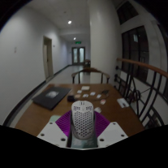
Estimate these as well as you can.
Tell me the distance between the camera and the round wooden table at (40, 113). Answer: Roughly 0.34 meters.
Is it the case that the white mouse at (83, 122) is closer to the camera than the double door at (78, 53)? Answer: Yes.
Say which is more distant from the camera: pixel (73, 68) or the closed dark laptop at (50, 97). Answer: Pixel (73, 68).
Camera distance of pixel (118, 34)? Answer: Roughly 1.23 meters.
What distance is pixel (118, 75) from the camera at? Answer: Roughly 1.64 meters.
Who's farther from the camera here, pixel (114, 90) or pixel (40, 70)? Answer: Pixel (40, 70).
